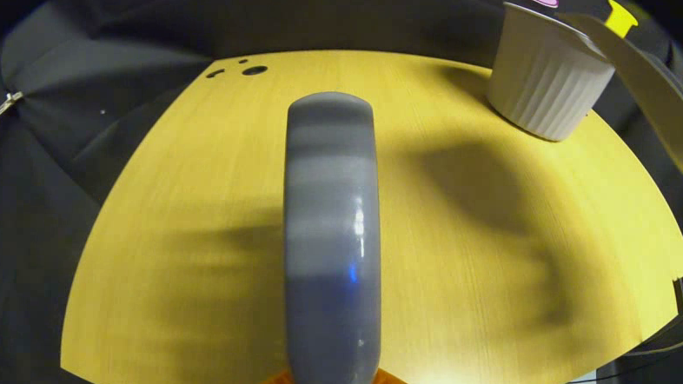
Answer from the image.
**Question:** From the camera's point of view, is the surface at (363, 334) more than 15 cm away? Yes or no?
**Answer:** No

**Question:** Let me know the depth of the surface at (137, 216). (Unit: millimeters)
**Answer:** Approx. 220 mm

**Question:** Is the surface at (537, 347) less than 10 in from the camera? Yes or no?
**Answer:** Yes

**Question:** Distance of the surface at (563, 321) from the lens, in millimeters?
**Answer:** Approx. 158 mm

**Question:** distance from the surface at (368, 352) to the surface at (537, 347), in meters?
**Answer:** Approx. 0.178 m

